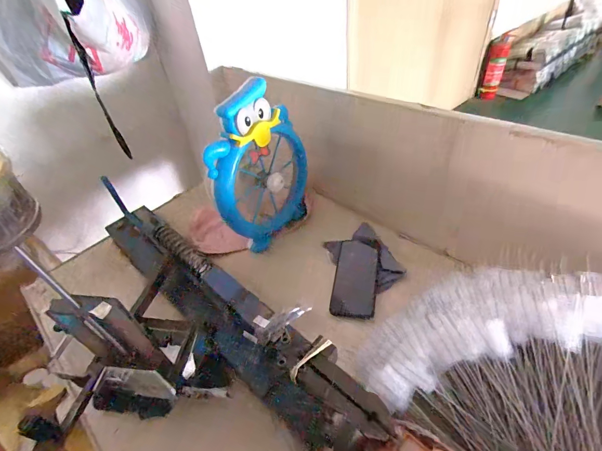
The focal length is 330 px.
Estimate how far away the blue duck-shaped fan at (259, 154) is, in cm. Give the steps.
Opposite edges: (225, 99), (283, 227)
Actual span across the line of sight ≈ 27.2 cm
Apparent span = √((283 − 225)² + (227 − 99)²) = 141 px
Distance from the camera = focal length × actual span ÷ apparent span = 330 × 27.2 ÷ 141 = 63.7 cm
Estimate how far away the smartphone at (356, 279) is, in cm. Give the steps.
Opposite edges: (359, 241), (349, 318)
Actual span across the line of sight ≈ 14.3 cm
Apparent span = √((359 − 349)² + (318 − 241)²) = 78 px
Distance from the camera = focal length × actual span ÷ apparent span = 330 × 14.3 ÷ 78 = 60.5 cm
